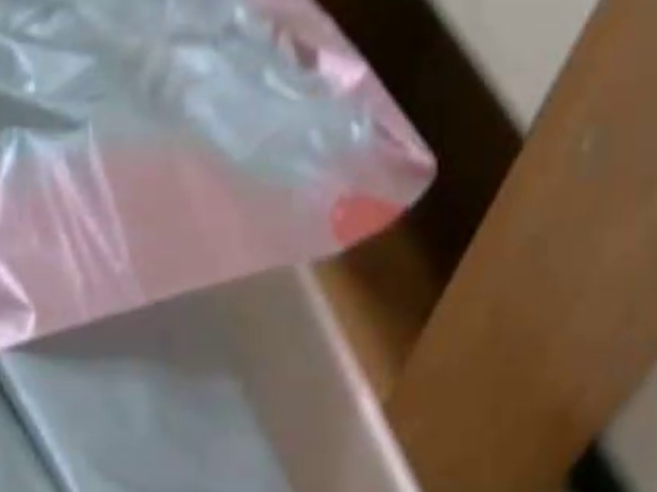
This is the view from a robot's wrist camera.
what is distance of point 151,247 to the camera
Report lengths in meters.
0.174 m
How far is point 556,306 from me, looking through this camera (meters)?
0.516 m
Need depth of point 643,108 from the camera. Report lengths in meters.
0.431 m
